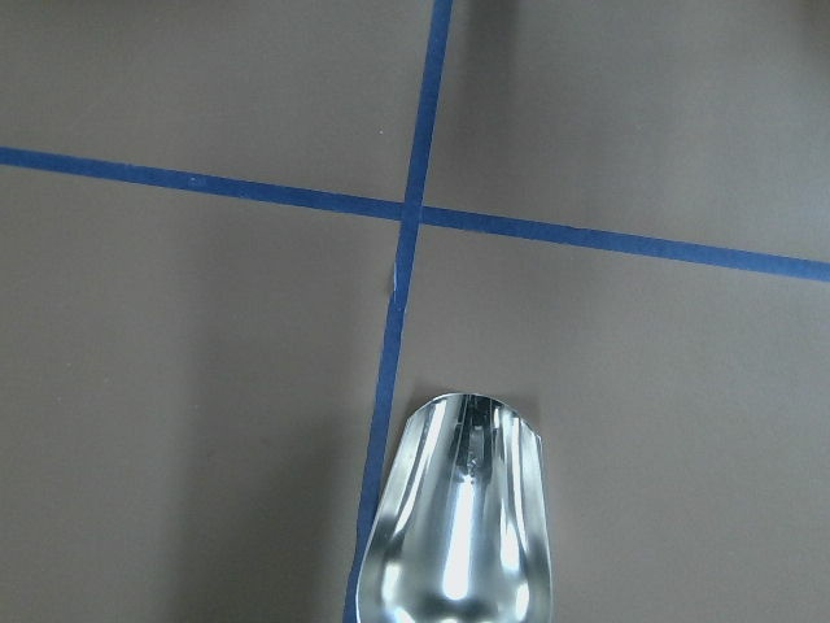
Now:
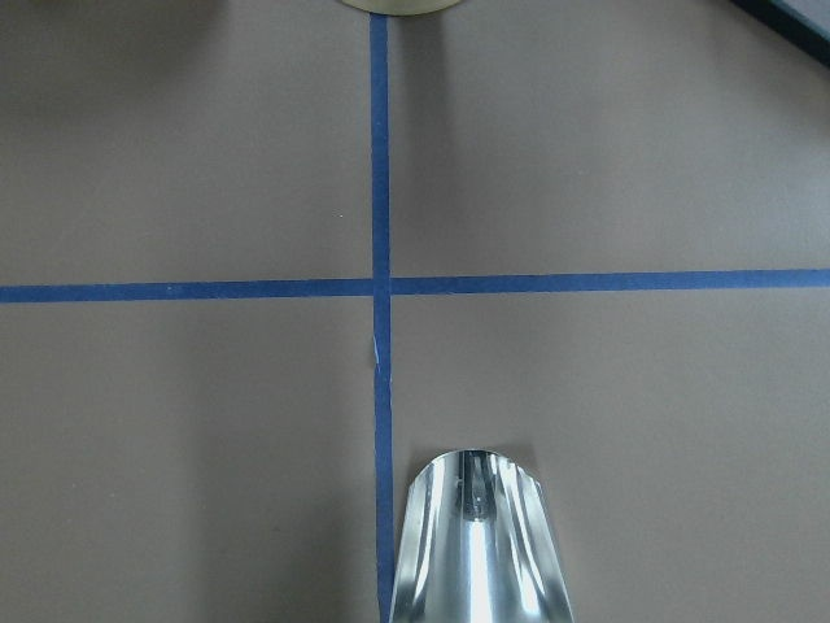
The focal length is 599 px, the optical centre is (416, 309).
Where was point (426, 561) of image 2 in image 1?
[411, 498]
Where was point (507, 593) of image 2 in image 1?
[488, 544]
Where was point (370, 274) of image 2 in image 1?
[401, 198]
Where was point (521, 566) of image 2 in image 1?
[508, 519]
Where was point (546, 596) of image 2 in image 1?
[527, 553]
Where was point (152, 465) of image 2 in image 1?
[149, 357]
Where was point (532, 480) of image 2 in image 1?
[533, 435]
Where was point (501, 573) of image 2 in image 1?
[485, 522]
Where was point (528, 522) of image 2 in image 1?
[522, 476]
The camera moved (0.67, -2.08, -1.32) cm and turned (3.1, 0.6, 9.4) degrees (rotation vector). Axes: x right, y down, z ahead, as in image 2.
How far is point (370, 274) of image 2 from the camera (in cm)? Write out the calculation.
Same point in image 1: (401, 198)
Lens distortion: small
With the camera's turn undone = (401, 198) rotated by (-3.1, -0.6, -9.4) degrees = (380, 235)
Disparity in y = 235 - 274 = -39 px
Pixels from centre = 235 - 309 = -74 px
Depth = (focal length × move down - pixels from centre × move ahead) / disparity = (599 × (-2.08) - (-74) × (-1.32)) / (-39) = (-1245.92 - 97.68) / (-39) = -1343.6 / (-39) = 34.5 cm
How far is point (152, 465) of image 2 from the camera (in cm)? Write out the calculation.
Same point in image 1: (149, 357)
Lens distortion: small
With the camera's turn undone = (149, 357) rotated by (-3.1, -0.6, -9.4) degrees = (154, 434)
Disparity in y = 434 - 465 = -31 px
Pixels from centre = 434 - 309 = 125 px
Depth = (focal length × move down - pixels from centre × move ahead) / disparity = (599 × (-2.08) - 125 × (-1.32)) / (-31) = (-1245.92 - (-165)) / (-31) = -1080.92 / (-31) = 34.9 cm
